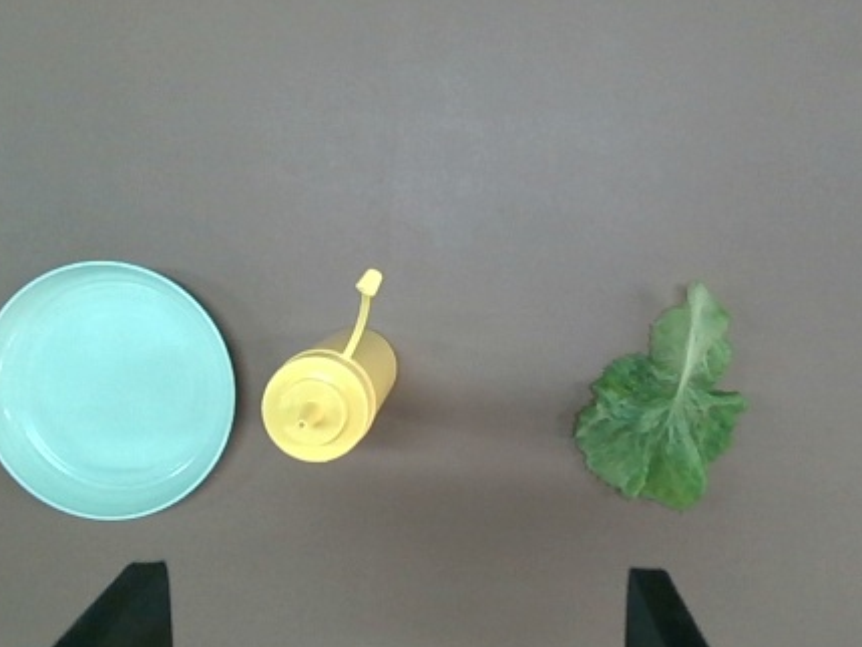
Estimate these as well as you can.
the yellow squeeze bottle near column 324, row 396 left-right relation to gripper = left
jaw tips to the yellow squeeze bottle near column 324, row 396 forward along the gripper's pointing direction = 26.7 cm
